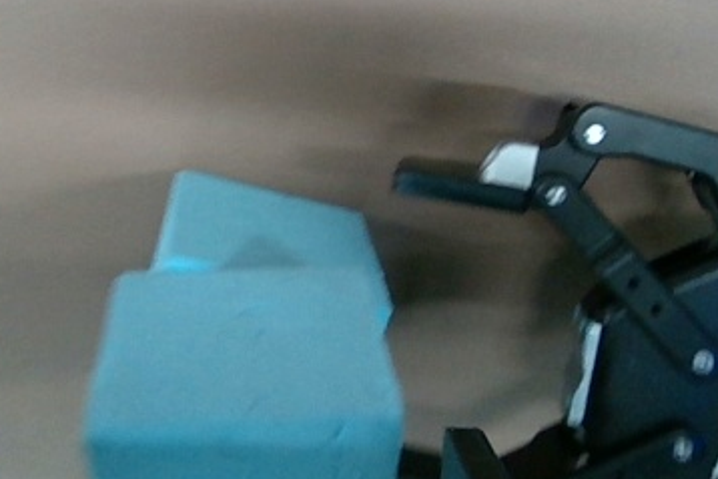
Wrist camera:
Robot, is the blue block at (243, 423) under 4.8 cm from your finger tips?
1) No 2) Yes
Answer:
2
